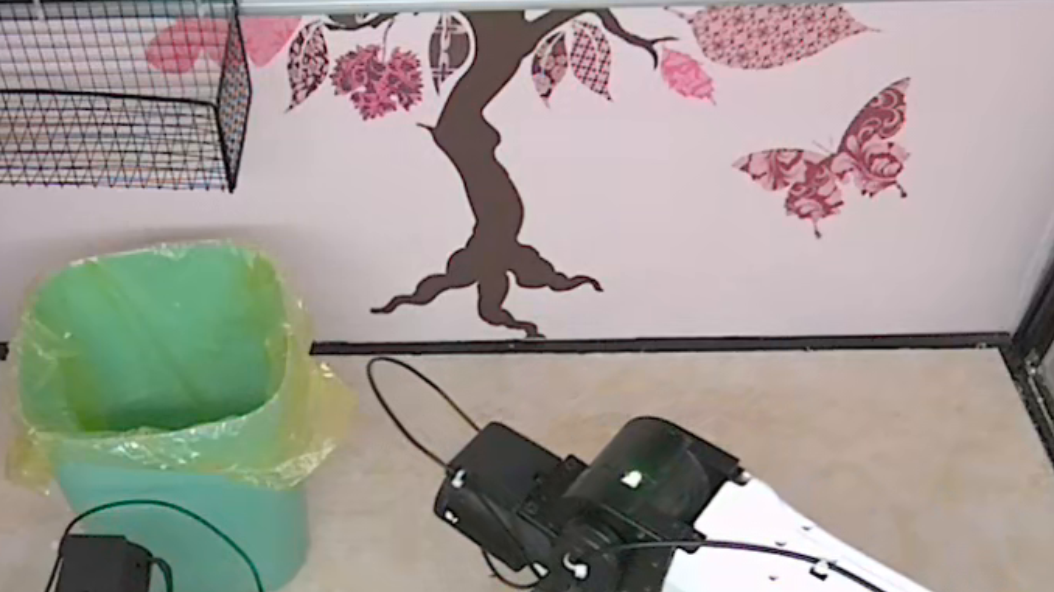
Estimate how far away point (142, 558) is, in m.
0.76
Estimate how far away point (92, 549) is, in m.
0.73
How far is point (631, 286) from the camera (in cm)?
122.5
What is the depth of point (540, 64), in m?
1.03
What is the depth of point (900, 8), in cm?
98.9
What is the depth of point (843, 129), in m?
1.10
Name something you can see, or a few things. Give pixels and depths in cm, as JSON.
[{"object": "black wire mesh basket", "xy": [0, 69], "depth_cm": 96.4}]
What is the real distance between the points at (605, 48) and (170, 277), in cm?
44.1
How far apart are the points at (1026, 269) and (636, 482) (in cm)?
90.2
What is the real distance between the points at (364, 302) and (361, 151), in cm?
19.4
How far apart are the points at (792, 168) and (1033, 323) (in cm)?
35.1
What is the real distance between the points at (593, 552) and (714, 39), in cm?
66.8
